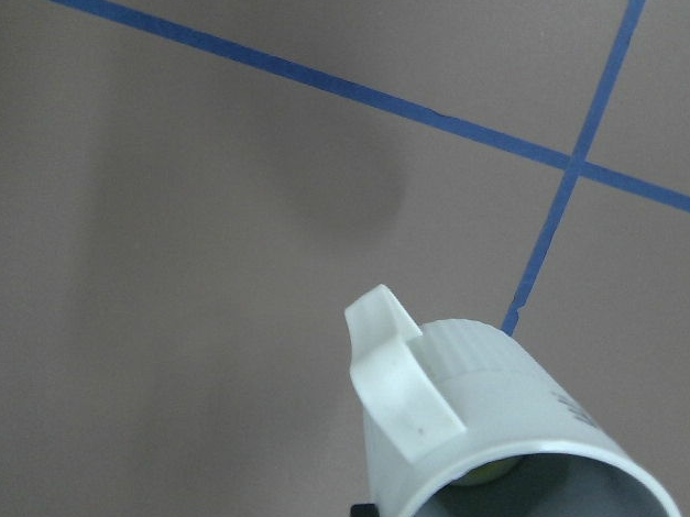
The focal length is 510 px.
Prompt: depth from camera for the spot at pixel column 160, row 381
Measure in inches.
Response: 14.2 in

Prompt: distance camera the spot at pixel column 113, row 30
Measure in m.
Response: 0.307 m

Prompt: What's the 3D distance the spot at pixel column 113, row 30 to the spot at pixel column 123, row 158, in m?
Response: 0.076 m

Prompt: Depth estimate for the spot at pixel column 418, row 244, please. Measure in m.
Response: 0.345 m

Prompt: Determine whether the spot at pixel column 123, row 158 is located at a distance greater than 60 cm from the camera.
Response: no

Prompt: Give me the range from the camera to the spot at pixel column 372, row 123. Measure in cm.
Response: 32.5 cm

